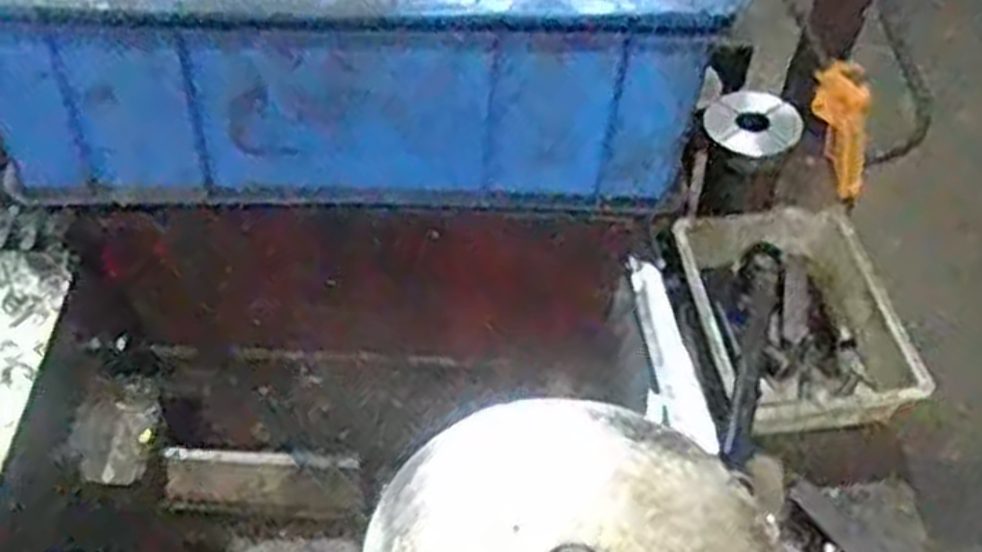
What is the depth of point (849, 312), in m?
0.72
